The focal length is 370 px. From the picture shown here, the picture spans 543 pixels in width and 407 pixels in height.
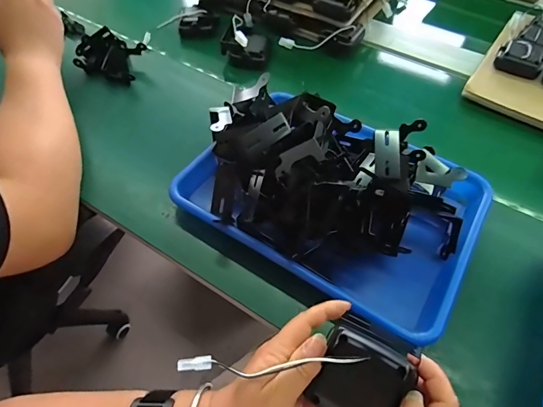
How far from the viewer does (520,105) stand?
581mm

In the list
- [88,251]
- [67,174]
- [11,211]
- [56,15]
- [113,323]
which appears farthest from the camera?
[113,323]

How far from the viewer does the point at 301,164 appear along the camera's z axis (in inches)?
14.77

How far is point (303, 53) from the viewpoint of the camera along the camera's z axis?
0.68 meters

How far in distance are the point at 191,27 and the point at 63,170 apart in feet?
1.31

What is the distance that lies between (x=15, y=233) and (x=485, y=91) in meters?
0.67

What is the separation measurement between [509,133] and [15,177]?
2.177 ft

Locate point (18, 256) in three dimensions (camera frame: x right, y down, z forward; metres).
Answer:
(-0.252, 0.053, 0.370)

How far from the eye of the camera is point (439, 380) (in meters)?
0.26

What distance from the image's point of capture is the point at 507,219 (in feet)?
1.83

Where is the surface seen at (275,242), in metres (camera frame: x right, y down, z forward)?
(0.005, 0.044, 0.417)

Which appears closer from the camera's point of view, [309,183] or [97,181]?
[309,183]

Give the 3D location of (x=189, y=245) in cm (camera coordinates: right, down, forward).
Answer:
(-10.1, 5.2, 45.9)

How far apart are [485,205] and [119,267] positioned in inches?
37.11

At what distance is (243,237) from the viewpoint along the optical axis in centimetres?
40.9

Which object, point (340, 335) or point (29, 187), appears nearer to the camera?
point (340, 335)

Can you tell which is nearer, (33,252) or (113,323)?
(33,252)

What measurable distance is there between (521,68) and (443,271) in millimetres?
426

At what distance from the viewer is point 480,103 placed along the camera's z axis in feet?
1.96

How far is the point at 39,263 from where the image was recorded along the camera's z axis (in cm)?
40.4

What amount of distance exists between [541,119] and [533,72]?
9.3 cm

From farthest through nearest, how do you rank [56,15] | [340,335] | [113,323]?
1. [113,323]
2. [56,15]
3. [340,335]

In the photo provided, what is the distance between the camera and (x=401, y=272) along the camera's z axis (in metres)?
0.42
